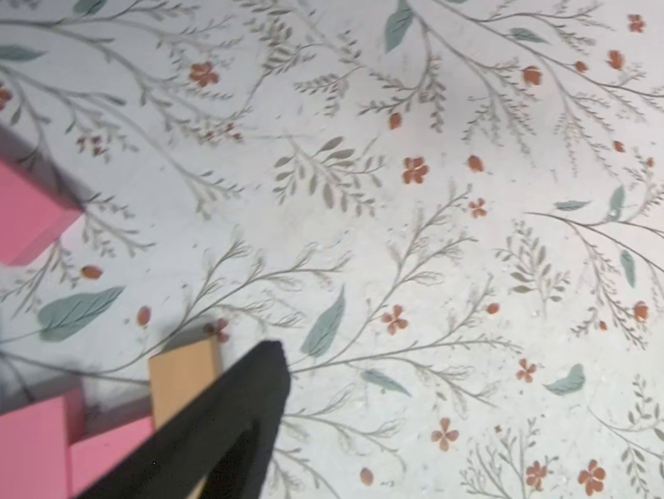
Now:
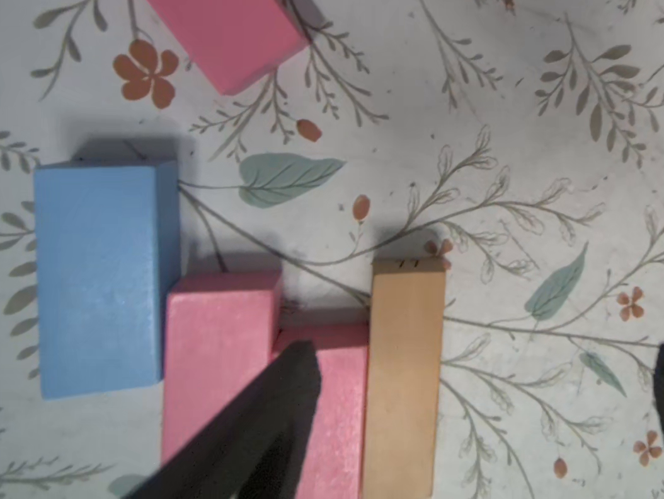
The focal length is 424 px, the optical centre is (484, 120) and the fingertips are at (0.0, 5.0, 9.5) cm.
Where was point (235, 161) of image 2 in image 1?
[33, 313]
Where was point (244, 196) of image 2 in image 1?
[43, 337]
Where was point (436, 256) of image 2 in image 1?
[213, 333]
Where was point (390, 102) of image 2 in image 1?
[155, 232]
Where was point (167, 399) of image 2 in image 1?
out of view
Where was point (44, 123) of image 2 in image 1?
out of view
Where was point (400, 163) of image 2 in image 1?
[171, 273]
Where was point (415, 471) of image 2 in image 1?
out of view
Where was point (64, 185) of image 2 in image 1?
out of view
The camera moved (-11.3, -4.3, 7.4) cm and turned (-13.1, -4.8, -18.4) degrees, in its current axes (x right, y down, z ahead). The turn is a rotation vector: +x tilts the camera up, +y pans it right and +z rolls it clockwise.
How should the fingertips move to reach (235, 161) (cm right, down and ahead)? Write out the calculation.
Same point in image 1: (33, 313)
Lens distortion: small
Corrected for the turn = (33, 313) rotated by (13.1, 4.8, 18.4) degrees = (98, 71)
Shift in x = 98 - 235 = -137 px
Pixels from centre = 98 - 484 = -386 px
Depth = (focal length · move right - pixels from centre · move ahead) / shift = (424 · (-11.3) - (-386) · 7.4) / (-137) = (-4791.2 - (-2856.4)) / (-137) = -1934.8 / (-137) = 14.1 cm
Right of the camera = (x - centre x) · depth / focal length = (235 - 484) · 14.1 / 424 = -8.3 cm
Down from the camera = (y - centre y) · depth / focal length = (161 - 120) · 14.1 / 424 = 1.4 cm
From the fingertips = (right, down, depth) - fingertips = (-8.3, 1.4, 14.1) - (0.0, 5.0, 9.5) = (-8.3, -3.6, 4.6) cm
Would the fingertips close on that exact spot? no
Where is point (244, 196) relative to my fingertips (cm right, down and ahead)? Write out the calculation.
Same point in image 1: (43, 337)
Lens distortion: small
Corrected for the turn = (43, 337) rotated by (13.1, 4.8, 18.4) degrees = (104, 93)
Shift in x = 104 - 244 = -140 px
Pixels from centre = 104 - 484 = -380 px
Depth = (focal length · move right - pixels from centre · move ahead) / shift = (424 · (-11.3) - (-380) · 7.4) / (-140) = (-4791.2 - (-2812)) / (-140) = -1979.2 / (-140) = 14.1 cm
Right of the camera = (x - centre x) · depth / focal length = (244 - 484) · 14.1 / 424 = -8.0 cm
Down from the camera = (y - centre y) · depth / focal length = (196 - 120) · 14.1 / 424 = 2.5 cm
From the fingertips = (right, down, depth) - fingertips = (-8.0, 2.5, 14.1) - (0.0, 5.0, 9.5) = (-8.0, -2.5, 4.6) cm
Would the fingertips close on that exact spot? no
